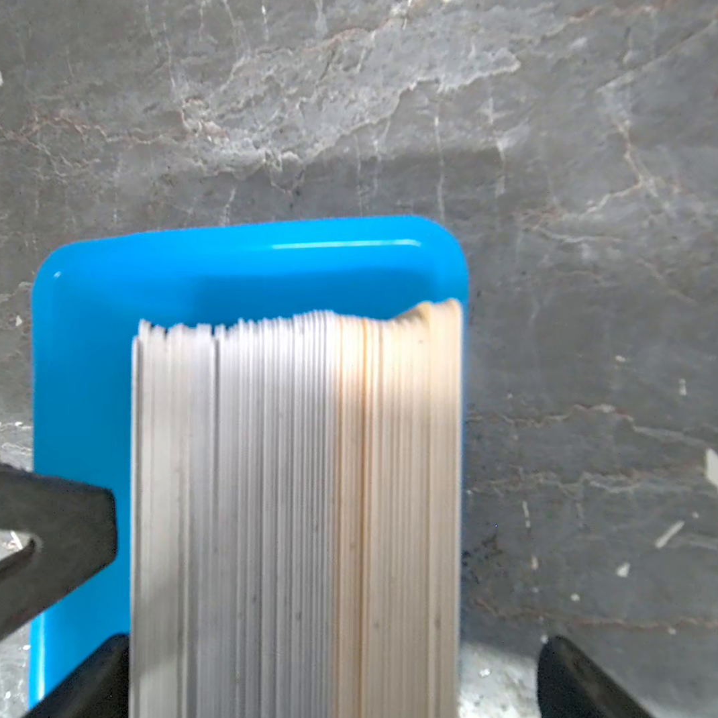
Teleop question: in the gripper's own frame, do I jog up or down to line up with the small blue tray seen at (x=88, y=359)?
Up.
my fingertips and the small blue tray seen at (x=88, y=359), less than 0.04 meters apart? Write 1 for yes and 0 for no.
0
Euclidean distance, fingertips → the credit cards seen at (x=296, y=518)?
0.036 meters.
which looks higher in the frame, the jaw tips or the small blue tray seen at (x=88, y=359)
The small blue tray seen at (x=88, y=359).
